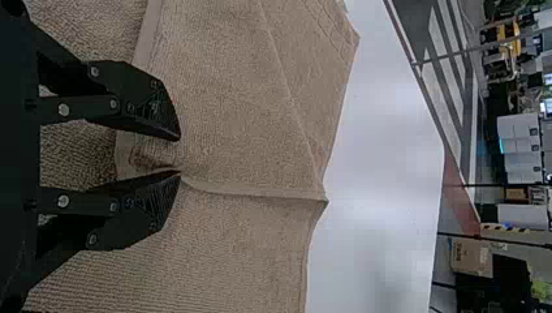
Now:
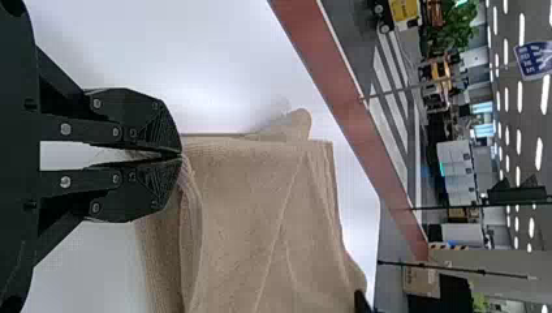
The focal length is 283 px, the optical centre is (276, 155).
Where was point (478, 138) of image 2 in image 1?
[549, 113]
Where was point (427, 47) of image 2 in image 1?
[493, 7]
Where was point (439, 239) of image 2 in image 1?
[494, 220]
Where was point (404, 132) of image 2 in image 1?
[460, 104]
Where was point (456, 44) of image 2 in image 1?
[530, 3]
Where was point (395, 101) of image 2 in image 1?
[450, 67]
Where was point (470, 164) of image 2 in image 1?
[538, 141]
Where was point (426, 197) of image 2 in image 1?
[481, 176]
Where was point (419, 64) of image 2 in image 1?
[482, 27]
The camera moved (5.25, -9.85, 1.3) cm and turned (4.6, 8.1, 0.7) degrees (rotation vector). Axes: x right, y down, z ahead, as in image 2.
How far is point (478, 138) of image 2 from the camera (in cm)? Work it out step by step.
In image 1: (549, 113)
Lens distortion: small
Without the rotation = (549, 113) rotated by (-4.6, -8.1, -0.7) degrees = (479, 137)
Shift in x = 479 − 478 = 1 px, too small to triangulate
Estimated depth ≈ 778.1 cm
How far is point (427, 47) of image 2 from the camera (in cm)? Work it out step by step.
In image 1: (493, 7)
Lens distortion: small
Without the rotation = (493, 7) rotated by (-4.6, -8.1, -0.7) degrees = (428, 44)
Shift in y = 44 − 47 = -3 px, too small to triangulate
Estimated depth ≈ 879.8 cm
